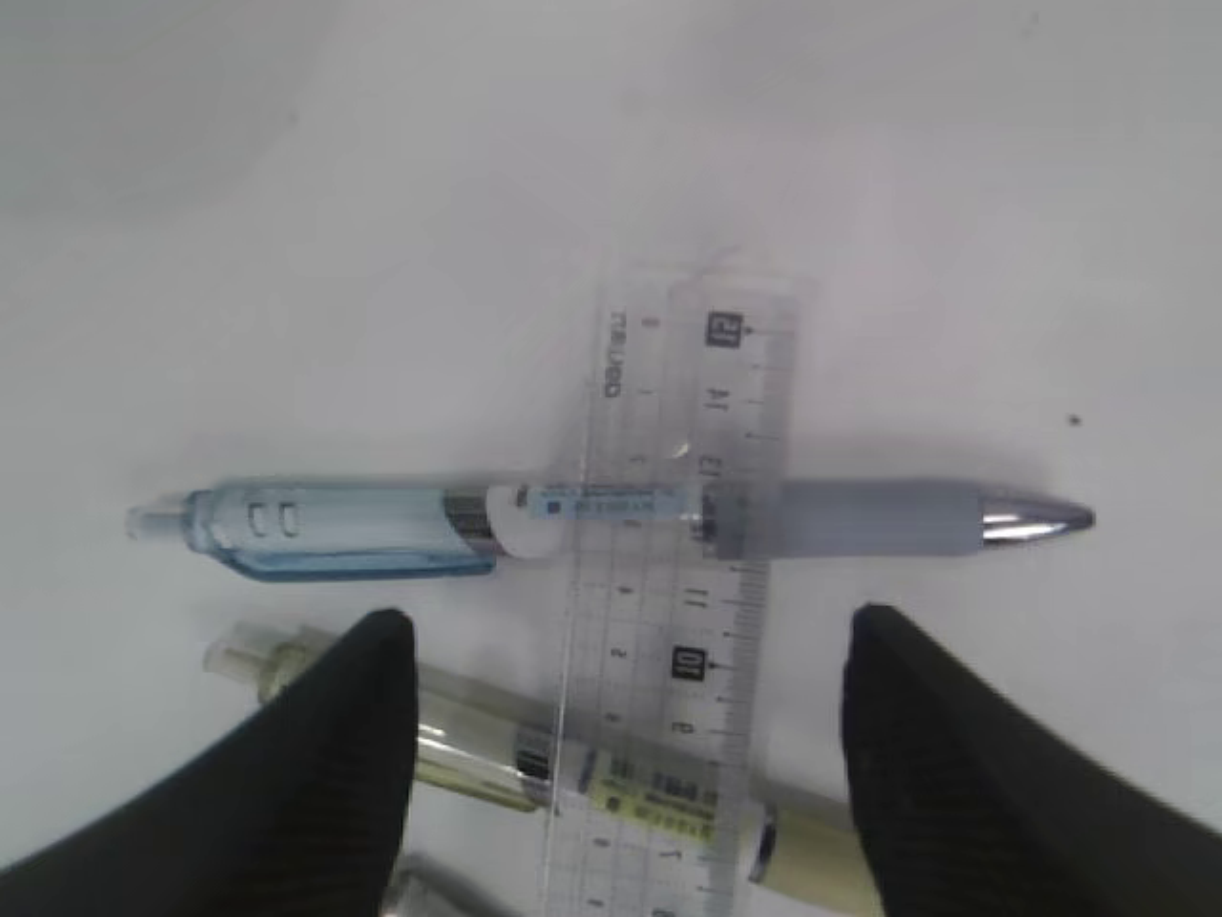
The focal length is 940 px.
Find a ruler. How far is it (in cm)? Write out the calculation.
Location: (694, 358)
Edge pixels: (571, 588), (765, 608)
Span in the image = √((765 − 571)² + (608 − 588)²) = 195 px
Real span ≈ 3.1 cm
Distance from the camera = focal length × real span ÷ span in the image = 940 × 3.1 ÷ 195 = 14.9 cm
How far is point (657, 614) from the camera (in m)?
0.152
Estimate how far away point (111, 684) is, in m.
0.166
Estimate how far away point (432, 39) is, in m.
0.147
